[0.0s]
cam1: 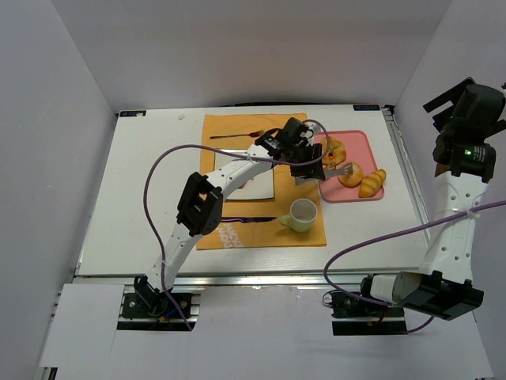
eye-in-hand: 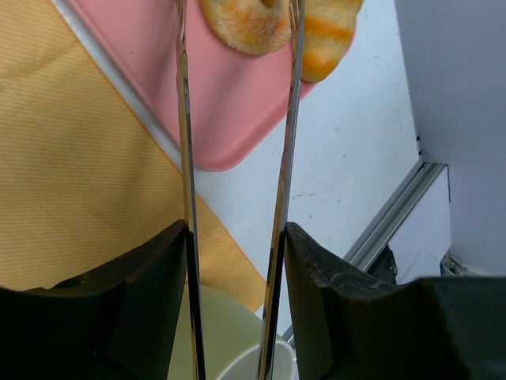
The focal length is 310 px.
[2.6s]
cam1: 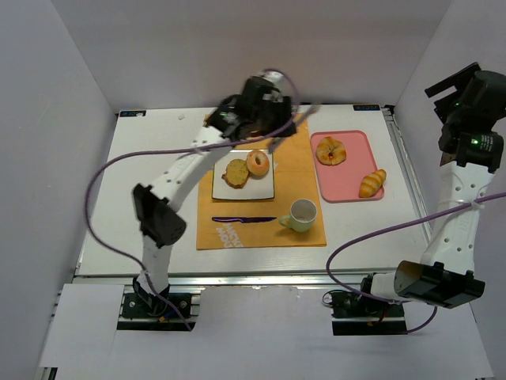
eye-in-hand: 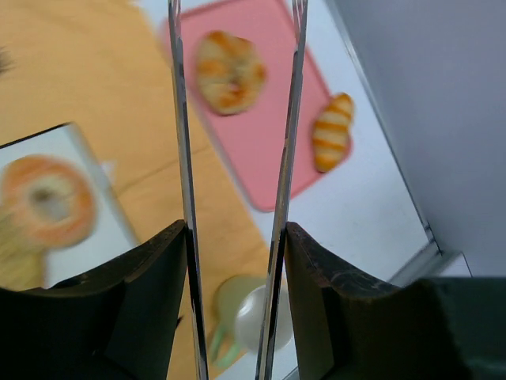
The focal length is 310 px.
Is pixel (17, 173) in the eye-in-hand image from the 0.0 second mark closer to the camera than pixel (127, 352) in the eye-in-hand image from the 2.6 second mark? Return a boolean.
False
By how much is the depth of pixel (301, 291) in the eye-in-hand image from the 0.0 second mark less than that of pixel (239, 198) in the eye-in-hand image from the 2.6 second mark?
0.355 metres.
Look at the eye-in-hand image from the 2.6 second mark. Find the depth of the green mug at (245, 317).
Approximately 0.342 metres.
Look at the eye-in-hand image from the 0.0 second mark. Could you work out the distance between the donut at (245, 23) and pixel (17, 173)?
Approximately 0.169 metres.
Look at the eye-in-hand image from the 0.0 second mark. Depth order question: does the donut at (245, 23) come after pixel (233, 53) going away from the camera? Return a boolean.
False
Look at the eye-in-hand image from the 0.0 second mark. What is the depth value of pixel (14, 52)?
Approximately 0.161 metres.
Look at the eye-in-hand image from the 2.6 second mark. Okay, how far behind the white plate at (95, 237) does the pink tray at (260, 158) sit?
Approximately 0.106 metres.
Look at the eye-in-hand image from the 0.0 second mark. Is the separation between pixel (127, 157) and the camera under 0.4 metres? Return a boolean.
True
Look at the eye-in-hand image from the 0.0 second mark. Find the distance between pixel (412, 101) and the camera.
Approximately 0.445 metres.
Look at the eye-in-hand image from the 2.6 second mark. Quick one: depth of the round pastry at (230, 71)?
Approximately 0.419 metres.
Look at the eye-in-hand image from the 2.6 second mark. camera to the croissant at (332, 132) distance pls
Approximately 0.483 metres.
